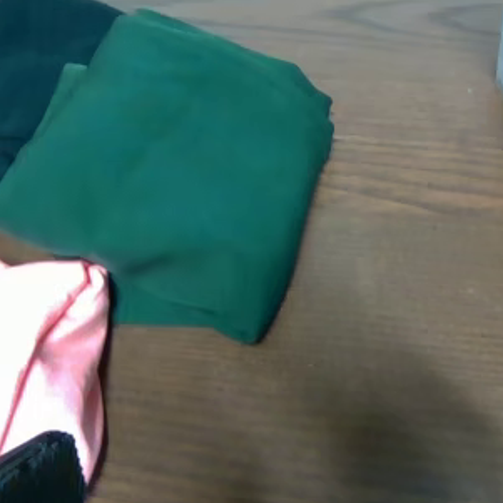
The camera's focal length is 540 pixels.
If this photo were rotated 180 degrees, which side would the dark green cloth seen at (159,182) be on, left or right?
Right

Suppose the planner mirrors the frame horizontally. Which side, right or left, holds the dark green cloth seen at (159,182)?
Right

